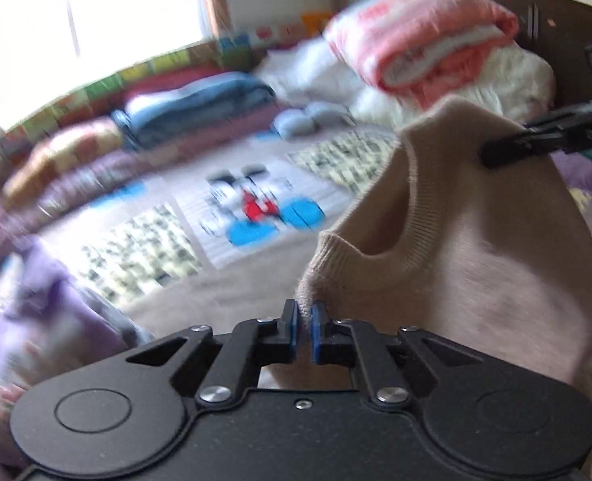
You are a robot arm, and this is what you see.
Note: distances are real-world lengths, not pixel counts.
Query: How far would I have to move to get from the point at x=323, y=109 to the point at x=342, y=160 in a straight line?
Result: 306 millimetres
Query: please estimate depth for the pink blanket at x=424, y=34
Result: 629 millimetres
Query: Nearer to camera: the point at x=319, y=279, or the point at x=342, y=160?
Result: The point at x=319, y=279
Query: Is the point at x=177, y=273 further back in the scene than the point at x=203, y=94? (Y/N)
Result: N
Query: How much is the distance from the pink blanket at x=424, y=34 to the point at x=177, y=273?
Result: 847 millimetres
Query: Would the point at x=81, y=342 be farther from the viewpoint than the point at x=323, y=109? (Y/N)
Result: N
